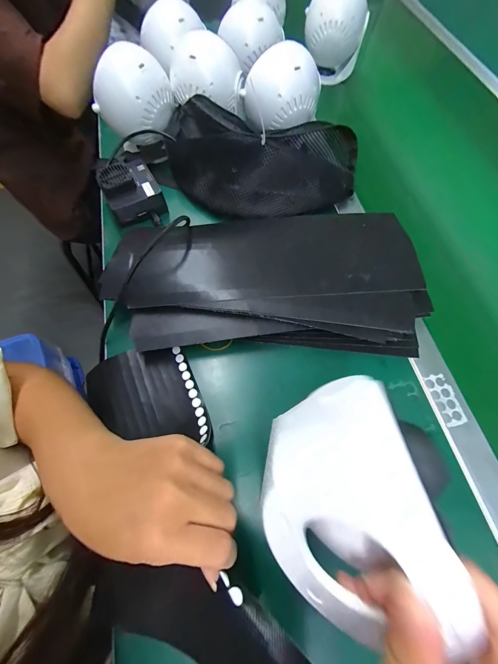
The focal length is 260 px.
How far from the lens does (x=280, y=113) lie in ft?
1.194

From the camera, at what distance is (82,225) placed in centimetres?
67.6

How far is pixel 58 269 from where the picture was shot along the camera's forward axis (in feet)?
3.833

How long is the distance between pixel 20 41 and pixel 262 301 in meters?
0.610

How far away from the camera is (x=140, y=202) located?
354 millimetres

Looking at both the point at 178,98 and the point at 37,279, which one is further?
the point at 37,279

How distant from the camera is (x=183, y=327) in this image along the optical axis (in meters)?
0.287

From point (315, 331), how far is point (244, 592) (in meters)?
0.221

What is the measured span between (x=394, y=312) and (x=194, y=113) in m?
0.395

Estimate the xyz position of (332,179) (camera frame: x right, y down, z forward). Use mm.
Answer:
(118, -216, 366)

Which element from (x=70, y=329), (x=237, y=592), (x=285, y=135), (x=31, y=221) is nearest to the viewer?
(x=237, y=592)

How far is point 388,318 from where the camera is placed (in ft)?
0.950

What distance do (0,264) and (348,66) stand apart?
1440mm

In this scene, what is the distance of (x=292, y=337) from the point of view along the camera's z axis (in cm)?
29.7

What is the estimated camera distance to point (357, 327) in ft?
0.938

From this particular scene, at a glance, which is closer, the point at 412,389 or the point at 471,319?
the point at 412,389

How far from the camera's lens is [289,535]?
0.439 ft

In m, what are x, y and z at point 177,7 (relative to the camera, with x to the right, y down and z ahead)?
(-0.110, -0.501, 0.400)

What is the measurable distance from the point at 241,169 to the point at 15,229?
4.058ft

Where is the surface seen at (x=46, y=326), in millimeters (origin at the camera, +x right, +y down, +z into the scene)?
(-946, -26, 1211)

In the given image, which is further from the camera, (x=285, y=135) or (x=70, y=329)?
(x=70, y=329)

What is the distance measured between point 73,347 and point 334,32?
4.684 ft

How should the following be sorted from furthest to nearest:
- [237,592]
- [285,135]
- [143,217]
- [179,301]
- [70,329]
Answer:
[70,329] > [143,217] > [285,135] > [179,301] > [237,592]
